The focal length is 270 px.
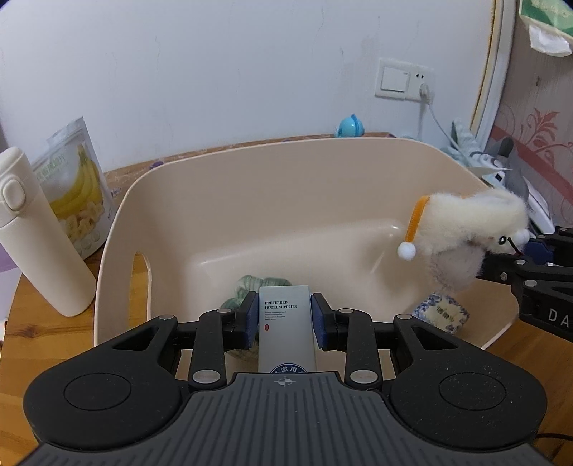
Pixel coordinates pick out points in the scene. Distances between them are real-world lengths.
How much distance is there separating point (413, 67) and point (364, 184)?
419 millimetres

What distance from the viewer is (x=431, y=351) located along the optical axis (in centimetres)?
6.6

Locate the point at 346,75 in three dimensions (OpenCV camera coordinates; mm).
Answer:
(119, -314, 449)

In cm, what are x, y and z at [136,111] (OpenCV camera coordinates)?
(-25.9, -21.6, 37.8)

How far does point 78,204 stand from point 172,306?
0.181m

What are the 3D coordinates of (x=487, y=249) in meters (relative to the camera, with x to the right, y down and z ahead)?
(0.122, 0.008, 0.128)

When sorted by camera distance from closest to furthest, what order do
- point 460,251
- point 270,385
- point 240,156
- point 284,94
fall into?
1. point 270,385
2. point 460,251
3. point 240,156
4. point 284,94

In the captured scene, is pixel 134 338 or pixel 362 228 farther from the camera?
pixel 362 228

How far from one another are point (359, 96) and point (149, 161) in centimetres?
43.6

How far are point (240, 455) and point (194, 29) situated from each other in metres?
0.485

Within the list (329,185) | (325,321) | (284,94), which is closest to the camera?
(325,321)

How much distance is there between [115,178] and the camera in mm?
405

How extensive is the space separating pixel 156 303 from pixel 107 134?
38.1 centimetres

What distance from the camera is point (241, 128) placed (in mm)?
470

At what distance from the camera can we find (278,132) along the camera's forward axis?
0.499 metres

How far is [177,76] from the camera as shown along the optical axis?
14.34 inches

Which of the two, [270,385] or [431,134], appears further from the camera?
[431,134]

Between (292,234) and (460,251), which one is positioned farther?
(292,234)

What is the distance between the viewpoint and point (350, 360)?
0.227 feet

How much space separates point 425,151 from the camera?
24.4cm

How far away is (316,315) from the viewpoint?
4.71 inches

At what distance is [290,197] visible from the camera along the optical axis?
0.259 m

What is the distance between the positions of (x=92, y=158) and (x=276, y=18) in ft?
1.184
